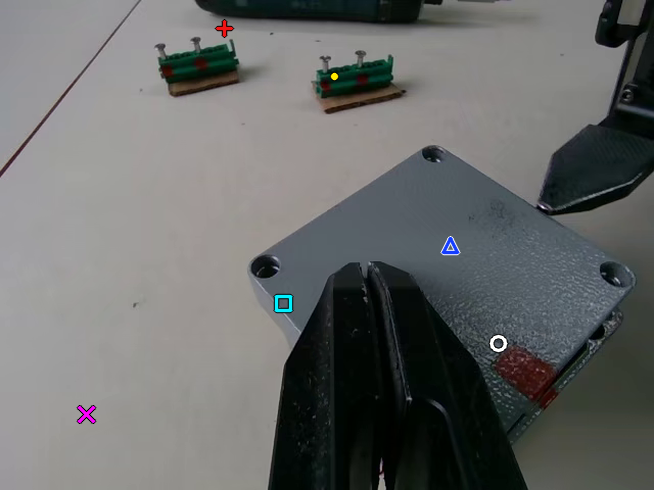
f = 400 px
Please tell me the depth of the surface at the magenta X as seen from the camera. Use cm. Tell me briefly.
Roughly 13cm from the viewpoint.
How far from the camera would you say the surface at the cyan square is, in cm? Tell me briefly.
Somewhere near 11cm.
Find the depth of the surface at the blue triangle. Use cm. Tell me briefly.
11cm or so.
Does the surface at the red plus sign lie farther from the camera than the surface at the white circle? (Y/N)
Y
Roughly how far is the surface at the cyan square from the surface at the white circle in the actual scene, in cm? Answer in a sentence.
My estimate is 5cm.
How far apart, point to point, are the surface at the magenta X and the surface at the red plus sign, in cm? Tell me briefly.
Somewhere around 26cm.
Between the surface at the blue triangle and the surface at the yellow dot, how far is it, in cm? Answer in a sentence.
My estimate is 15cm.
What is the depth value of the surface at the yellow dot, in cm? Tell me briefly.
Roughly 22cm.
